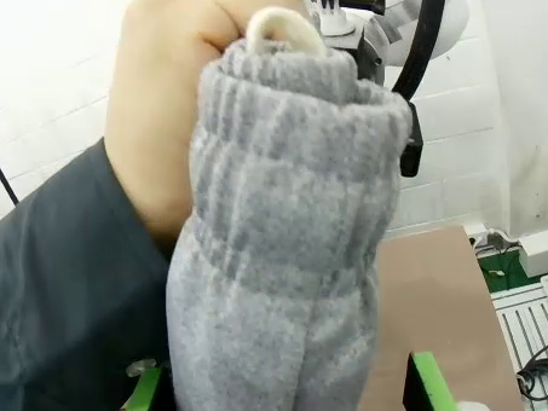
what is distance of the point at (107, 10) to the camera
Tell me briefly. It's about 1.54 metres away.
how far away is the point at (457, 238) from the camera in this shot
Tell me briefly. About 0.80 metres from the camera.
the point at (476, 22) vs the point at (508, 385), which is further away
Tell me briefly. The point at (476, 22), by depth.
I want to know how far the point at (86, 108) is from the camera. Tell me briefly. 1.76 metres from the camera.
